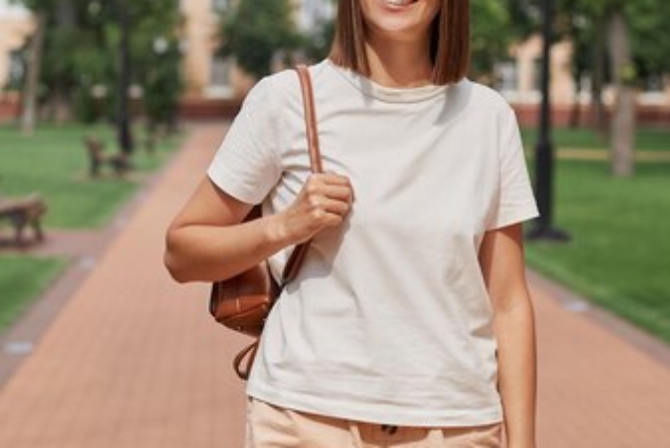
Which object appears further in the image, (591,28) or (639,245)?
(591,28)

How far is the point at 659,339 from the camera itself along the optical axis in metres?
13.5

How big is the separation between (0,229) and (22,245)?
2.74 metres

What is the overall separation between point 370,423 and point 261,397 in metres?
0.19

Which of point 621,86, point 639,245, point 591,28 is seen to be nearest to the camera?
point 639,245

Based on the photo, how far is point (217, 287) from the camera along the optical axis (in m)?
3.38

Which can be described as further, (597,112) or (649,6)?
(597,112)

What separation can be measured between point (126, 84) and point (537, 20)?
35.1 m

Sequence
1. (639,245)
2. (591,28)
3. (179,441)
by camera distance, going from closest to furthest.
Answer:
(179,441) → (639,245) → (591,28)

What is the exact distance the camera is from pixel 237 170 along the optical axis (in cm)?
328

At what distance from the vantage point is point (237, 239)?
10.6 feet

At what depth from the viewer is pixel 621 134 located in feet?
126

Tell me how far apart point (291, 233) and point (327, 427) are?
1.08ft

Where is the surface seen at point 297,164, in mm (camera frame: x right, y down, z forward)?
(-61, -97, 3268)

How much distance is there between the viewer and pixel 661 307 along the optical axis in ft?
50.5

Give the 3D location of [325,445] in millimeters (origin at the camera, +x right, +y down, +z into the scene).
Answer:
(-16, 354, 3214)

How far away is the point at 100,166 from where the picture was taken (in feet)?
119

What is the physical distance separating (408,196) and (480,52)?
175 feet

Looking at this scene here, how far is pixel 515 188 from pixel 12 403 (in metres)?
7.34

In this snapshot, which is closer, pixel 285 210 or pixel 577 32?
pixel 285 210

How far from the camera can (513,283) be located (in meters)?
3.40

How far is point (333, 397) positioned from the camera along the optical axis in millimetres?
3214

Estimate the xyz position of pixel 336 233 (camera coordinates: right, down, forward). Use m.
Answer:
(0.00, 0.02, 3.21)
